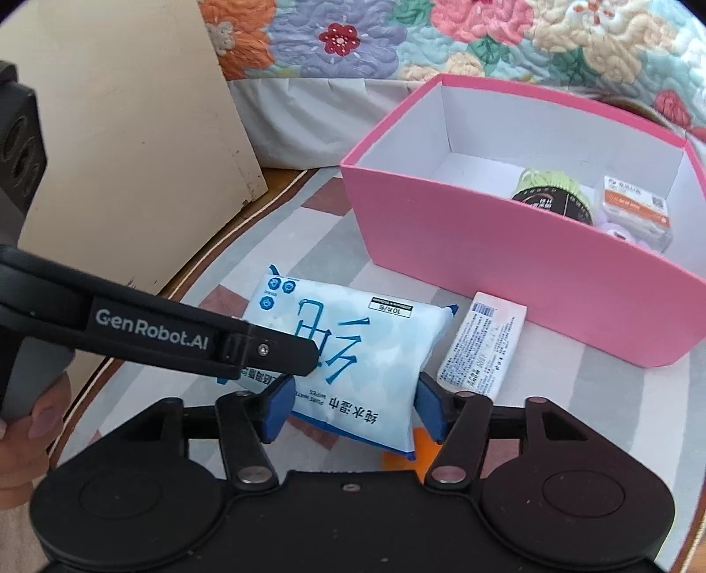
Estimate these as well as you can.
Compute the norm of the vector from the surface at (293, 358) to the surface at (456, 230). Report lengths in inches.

5.3in.

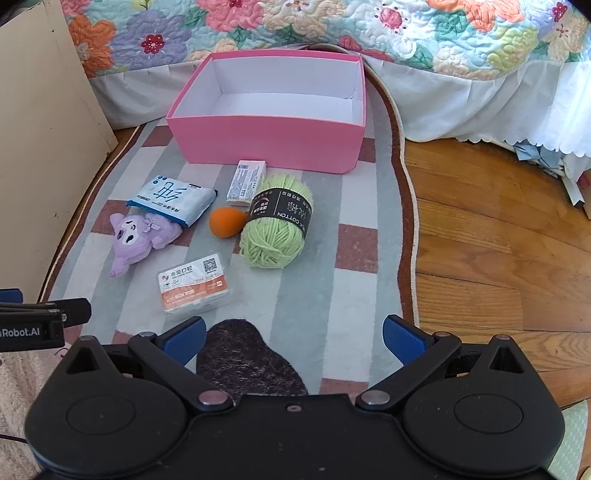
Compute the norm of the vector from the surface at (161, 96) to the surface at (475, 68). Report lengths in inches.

23.7in.

